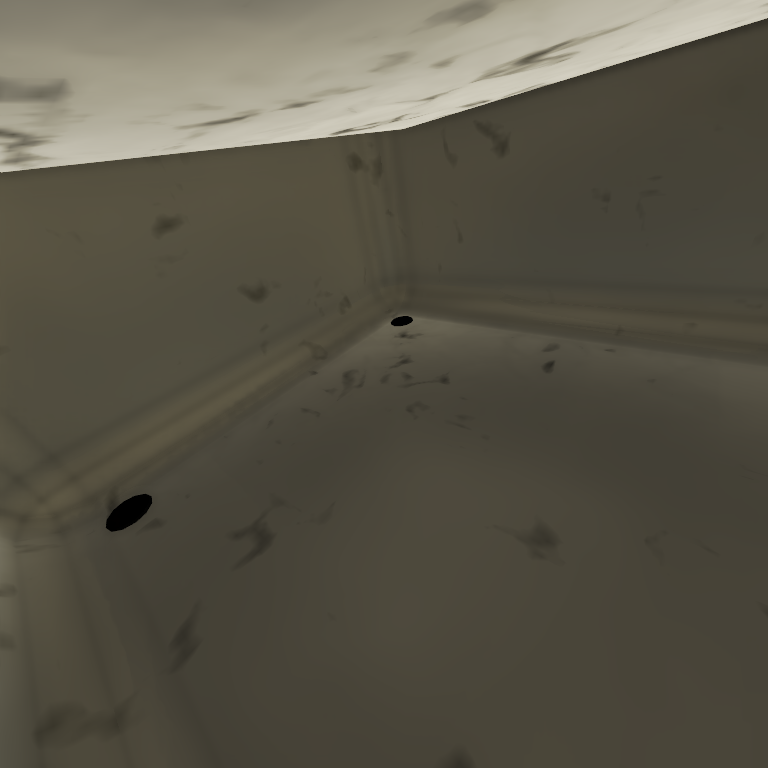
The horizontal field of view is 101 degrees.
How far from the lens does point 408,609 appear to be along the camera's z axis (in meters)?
0.106

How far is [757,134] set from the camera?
150 millimetres

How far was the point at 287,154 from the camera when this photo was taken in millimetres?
223

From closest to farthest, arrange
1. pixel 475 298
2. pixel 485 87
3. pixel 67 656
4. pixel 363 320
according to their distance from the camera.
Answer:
1. pixel 67 656
2. pixel 485 87
3. pixel 475 298
4. pixel 363 320

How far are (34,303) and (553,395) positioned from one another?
266mm

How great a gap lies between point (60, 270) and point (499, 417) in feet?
0.761

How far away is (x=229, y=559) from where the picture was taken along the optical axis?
13.3 centimetres

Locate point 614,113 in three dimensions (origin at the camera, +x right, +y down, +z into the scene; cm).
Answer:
(12.7, -14.9, 17.5)

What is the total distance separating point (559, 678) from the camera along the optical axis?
3.41 inches

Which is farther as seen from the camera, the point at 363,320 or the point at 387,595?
the point at 363,320

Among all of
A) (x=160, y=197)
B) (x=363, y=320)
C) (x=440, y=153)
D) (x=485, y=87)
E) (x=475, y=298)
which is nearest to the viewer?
(x=485, y=87)

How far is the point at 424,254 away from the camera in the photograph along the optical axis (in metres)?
0.296

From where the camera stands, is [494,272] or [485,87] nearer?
[485,87]

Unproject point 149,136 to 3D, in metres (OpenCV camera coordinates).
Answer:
(-0.069, -0.073, 0.094)

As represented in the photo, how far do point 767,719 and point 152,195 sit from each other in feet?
0.980

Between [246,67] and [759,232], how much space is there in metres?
0.245

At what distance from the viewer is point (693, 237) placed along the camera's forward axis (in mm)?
181

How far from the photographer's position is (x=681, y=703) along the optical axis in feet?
0.260

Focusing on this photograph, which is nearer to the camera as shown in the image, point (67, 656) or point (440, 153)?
point (67, 656)

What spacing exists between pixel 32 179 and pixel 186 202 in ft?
0.204

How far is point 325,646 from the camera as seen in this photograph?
102mm

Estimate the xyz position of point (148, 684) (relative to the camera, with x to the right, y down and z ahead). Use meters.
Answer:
(-0.075, 0.095, 0.101)
